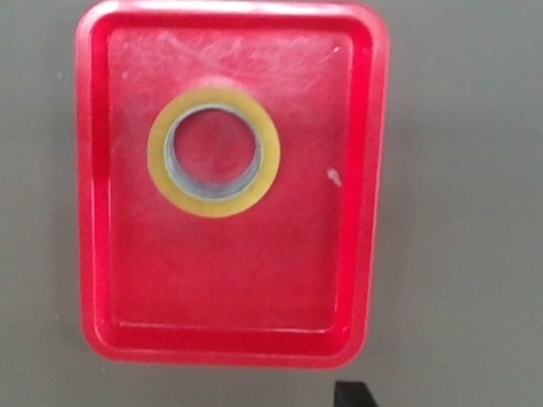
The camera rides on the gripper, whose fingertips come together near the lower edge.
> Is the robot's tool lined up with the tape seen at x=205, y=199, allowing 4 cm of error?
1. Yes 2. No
1
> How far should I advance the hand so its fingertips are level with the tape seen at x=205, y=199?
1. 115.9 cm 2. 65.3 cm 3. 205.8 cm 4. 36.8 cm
4
